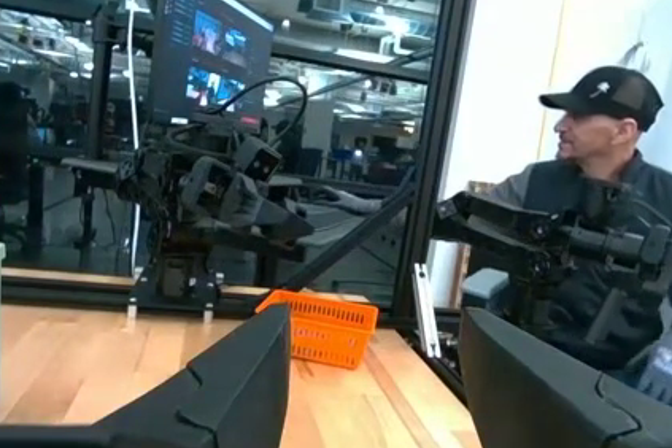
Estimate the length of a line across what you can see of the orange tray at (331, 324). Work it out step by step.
True size ~ 8.6 cm
Edges: (307, 360), (320, 296)
Size in the image = sqrt((320 - 307)**2 + (360 - 296)**2) = 65 px
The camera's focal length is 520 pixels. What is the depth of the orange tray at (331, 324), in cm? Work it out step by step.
Depth = focal length * true size / size in the image = 520 * 8.6 / 65 = 68.8 cm
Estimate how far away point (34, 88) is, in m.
2.74
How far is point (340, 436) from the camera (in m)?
0.48
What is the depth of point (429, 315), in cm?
73.0
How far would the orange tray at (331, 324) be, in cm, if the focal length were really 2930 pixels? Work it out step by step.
Depth = focal length * true size / size in the image = 2930 * 8.6 / 65 = 387.7 cm
